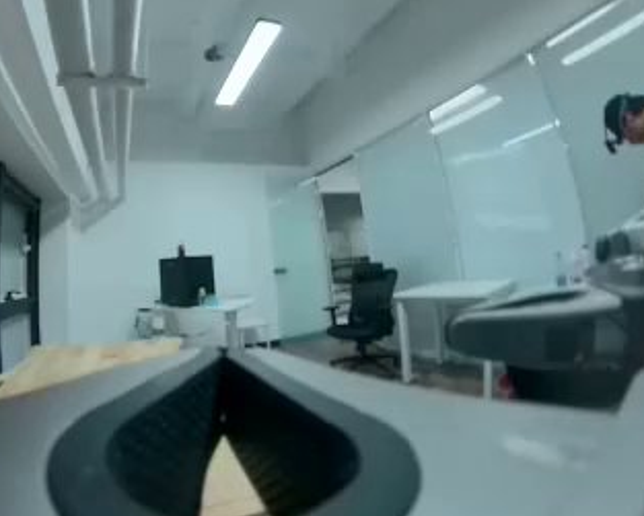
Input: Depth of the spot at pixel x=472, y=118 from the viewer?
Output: About 273 centimetres.
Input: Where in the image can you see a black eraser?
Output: No black eraser visible.
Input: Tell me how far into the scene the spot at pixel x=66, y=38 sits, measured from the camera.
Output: About 68 centimetres.
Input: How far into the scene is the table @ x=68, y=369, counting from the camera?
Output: About 94 centimetres.
